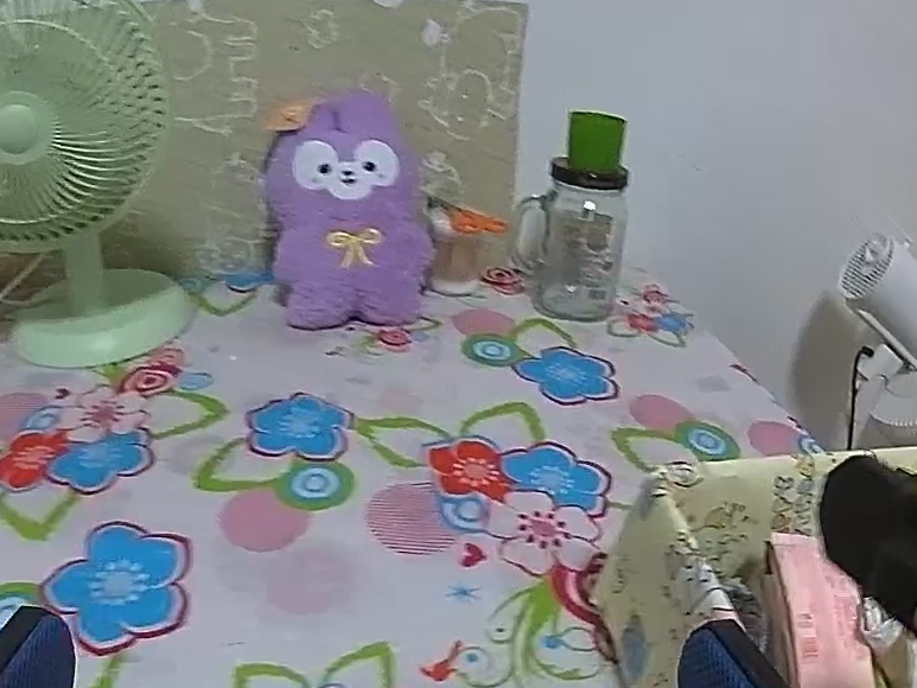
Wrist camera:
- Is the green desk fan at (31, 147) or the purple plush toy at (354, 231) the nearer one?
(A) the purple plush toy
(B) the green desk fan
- B
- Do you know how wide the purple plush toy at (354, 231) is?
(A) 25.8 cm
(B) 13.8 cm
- B
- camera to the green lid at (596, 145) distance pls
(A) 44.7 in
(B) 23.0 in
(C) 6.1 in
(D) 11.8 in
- B
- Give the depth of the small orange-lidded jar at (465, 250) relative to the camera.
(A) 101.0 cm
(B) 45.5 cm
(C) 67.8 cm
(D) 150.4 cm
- C
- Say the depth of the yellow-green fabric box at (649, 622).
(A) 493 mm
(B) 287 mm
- B
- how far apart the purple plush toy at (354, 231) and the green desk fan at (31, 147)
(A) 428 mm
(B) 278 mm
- B
